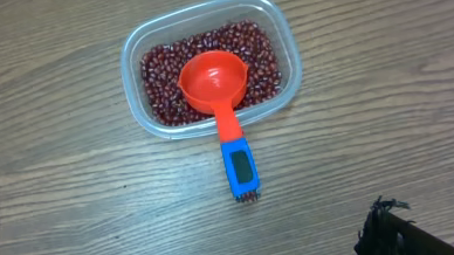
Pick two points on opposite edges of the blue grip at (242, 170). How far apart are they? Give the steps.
Actual size: about 2.2 cm
Opposite edges: (227, 174), (255, 167)
Apparent size = sqrt((255 - 227)^2 + (174 - 167)^2) = 29 px
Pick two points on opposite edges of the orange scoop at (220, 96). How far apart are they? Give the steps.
Actual size: about 5.8 cm
Opposite edges: (184, 93), (242, 98)
Apparent size = sqrt((242 - 184)^2 + (98 - 93)^2) = 58 px
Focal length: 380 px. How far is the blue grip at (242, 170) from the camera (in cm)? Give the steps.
Distance from the camera = focal length * actual size / apparent size = 380 * 2.2 / 29 = 28.8 cm
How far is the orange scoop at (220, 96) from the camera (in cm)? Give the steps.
Distance from the camera = focal length * actual size / apparent size = 380 * 5.8 / 58 = 38.0 cm
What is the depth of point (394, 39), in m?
0.408
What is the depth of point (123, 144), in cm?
41.0
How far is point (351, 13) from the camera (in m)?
0.420
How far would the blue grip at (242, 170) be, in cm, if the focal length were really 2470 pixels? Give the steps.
Distance from the camera = focal length * actual size / apparent size = 2470 * 2.2 / 29 = 187.4 cm
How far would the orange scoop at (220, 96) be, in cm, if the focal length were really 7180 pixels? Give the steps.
Distance from the camera = focal length * actual size / apparent size = 7180 * 5.8 / 58 = 718.0 cm
